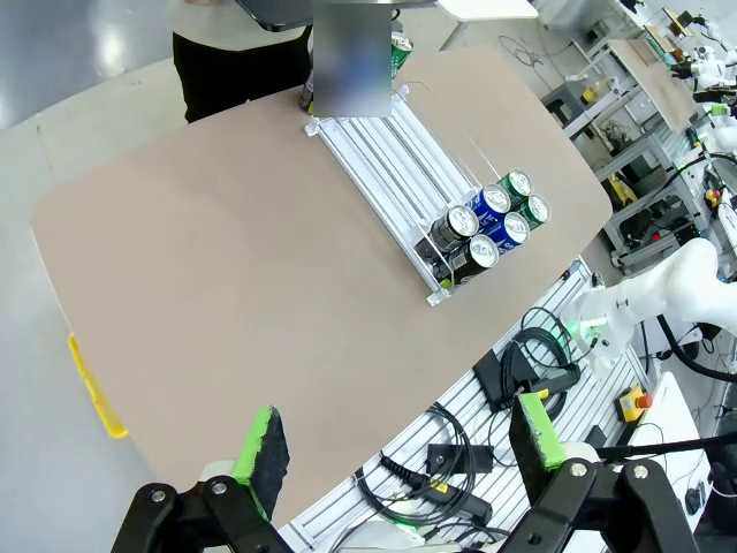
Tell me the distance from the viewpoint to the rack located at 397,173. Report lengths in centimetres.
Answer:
The camera is 73.1 centimetres from the rack located at 397,173.
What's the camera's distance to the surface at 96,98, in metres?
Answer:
The camera is 1.414 metres from the surface at 96,98.
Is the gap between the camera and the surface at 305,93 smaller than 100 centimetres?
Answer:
yep
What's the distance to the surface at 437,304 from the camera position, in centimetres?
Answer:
68.6 centimetres from the camera.
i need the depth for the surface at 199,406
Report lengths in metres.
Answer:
Roughly 0.507 metres.
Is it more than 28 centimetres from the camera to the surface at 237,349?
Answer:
yep
